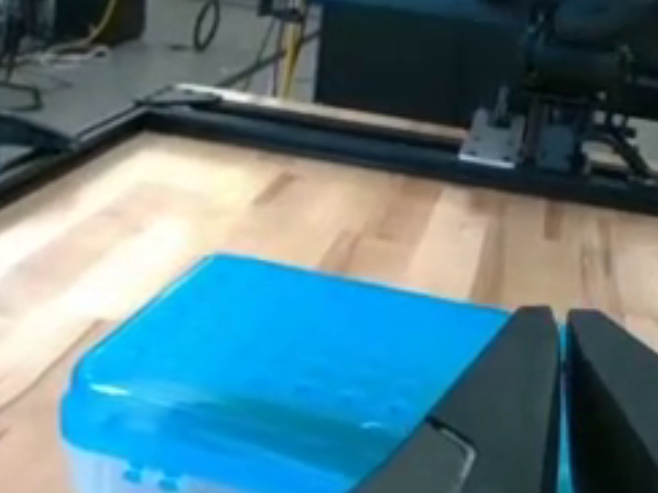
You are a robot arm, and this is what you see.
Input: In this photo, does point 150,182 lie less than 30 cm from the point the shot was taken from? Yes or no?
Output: No
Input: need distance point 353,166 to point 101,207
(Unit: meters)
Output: Around 0.185 m.
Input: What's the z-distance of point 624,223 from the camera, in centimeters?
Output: Its depth is about 60.0 cm.
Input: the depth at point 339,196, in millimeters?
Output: Maybe 594 mm.
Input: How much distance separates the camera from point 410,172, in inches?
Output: 25.2 in.
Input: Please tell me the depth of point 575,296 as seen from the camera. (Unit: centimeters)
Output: Approximately 49.3 cm.
